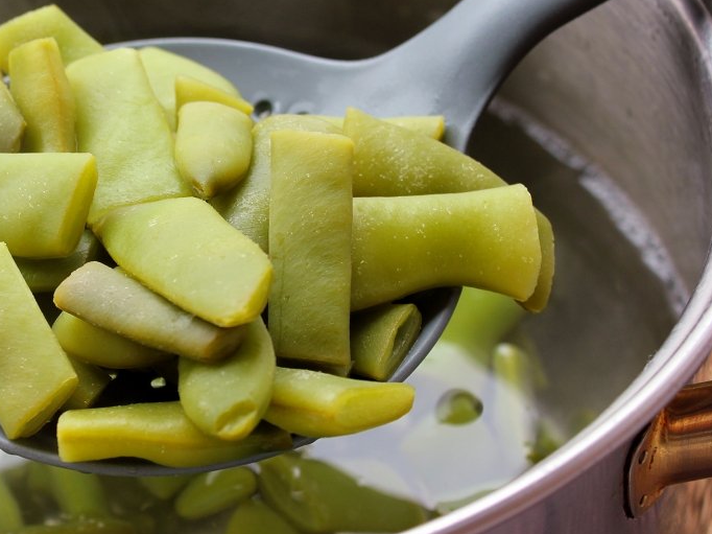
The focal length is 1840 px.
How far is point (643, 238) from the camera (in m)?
0.39
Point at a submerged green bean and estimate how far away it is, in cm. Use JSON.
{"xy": [332, 500], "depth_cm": 36.4}
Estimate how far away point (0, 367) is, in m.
0.31
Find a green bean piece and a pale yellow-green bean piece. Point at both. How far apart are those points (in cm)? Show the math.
Green bean piece: at (155, 435), depth ≈ 30.1 cm
Pale yellow-green bean piece: at (309, 245), depth ≈ 30.9 cm
Difference in the image plane ≈ 4.1 cm
Depth difference = 30.9 - 30.1 = 0.8 cm
Straight-line distance = sqrt(difference in the image plane^2 + depth difference^2) = sqrt(4.1^2 + 0.8^2) = 4.2 cm
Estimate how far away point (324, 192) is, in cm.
30.9
